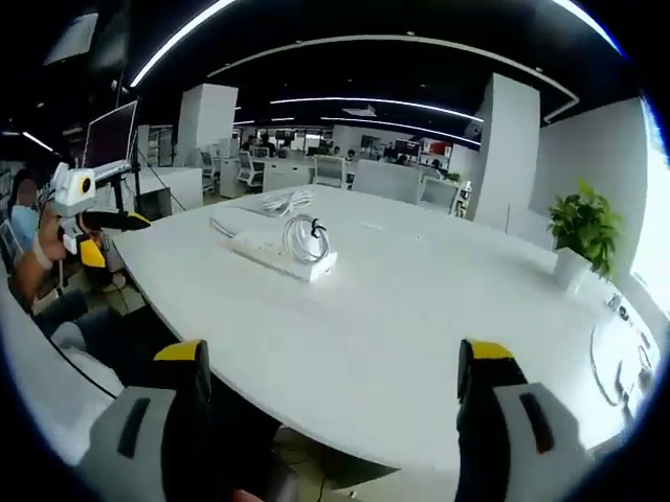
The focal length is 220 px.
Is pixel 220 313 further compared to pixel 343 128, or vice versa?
pixel 343 128

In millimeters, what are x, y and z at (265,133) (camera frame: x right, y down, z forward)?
(-1708, -2900, 4785)

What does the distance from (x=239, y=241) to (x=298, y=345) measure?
25.7cm

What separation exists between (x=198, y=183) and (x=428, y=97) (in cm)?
440.5

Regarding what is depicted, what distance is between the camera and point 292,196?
0.720 meters

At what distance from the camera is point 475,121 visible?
3.689 metres

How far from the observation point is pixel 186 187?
180.9 cm

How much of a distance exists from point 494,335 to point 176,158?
5636 millimetres

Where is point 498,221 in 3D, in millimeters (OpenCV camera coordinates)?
(2037, -350, 2162)

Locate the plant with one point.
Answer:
(579,232)

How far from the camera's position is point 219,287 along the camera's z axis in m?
0.308

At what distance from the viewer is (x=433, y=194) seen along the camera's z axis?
85.10 inches

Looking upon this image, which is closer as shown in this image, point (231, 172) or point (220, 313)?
point (220, 313)

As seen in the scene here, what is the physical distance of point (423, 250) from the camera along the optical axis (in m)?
0.539

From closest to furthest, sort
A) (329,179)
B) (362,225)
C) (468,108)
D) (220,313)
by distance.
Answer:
1. (220,313)
2. (362,225)
3. (329,179)
4. (468,108)

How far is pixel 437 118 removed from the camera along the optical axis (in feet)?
13.665

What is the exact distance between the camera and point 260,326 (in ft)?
0.822

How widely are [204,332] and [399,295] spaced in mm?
293

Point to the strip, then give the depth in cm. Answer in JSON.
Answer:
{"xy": [270, 252], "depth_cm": 39.4}
